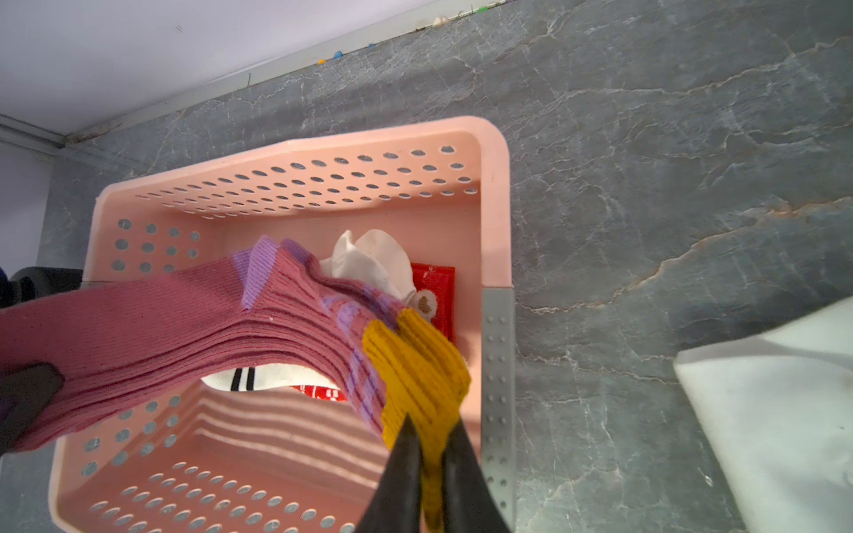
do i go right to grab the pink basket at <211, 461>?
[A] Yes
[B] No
B

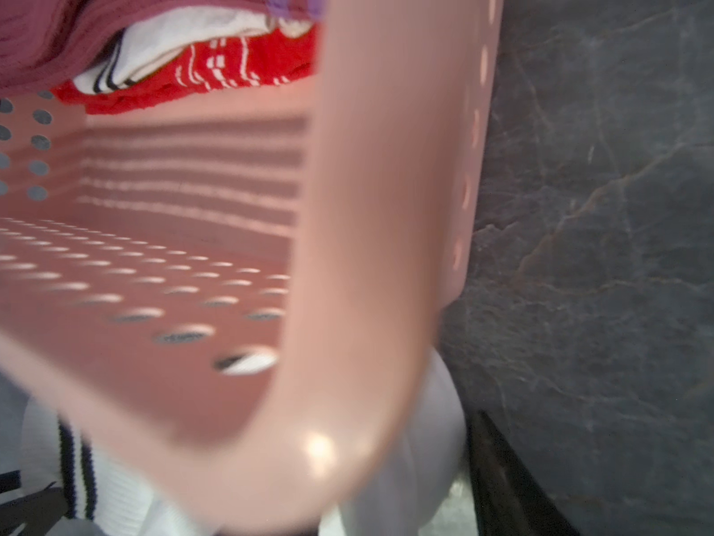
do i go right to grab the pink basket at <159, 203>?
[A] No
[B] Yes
A

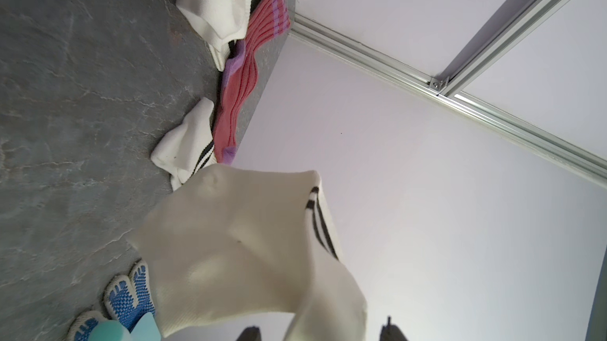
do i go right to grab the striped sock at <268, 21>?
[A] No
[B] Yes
A

